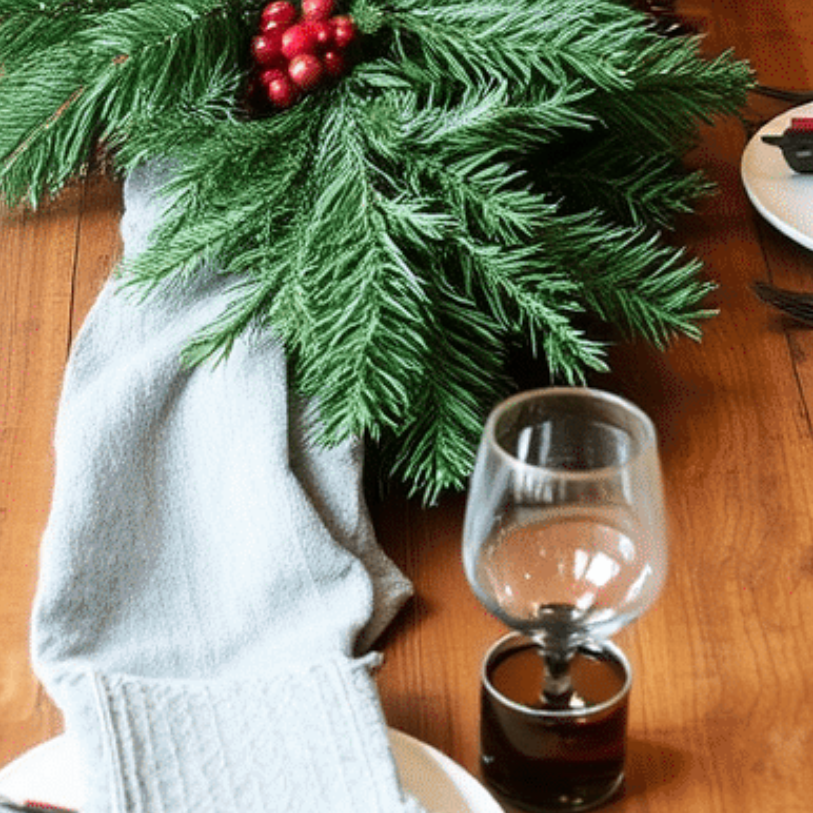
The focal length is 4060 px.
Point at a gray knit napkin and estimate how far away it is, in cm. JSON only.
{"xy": [205, 641], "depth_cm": 198.9}
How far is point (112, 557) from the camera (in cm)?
203.0
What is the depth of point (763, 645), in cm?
200.2
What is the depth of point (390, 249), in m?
2.10
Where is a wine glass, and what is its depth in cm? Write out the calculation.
Pixel: (561, 586)
Edges: (552, 811), (573, 388)
Size in the image = sqrt((573 - 552)**2 + (811 - 388)**2) = 424 px
Actual size ~ 19.9 cm
Depth = focal length * actual size / size in the image = 4060 * 19.9 / 424 = 190.6 cm
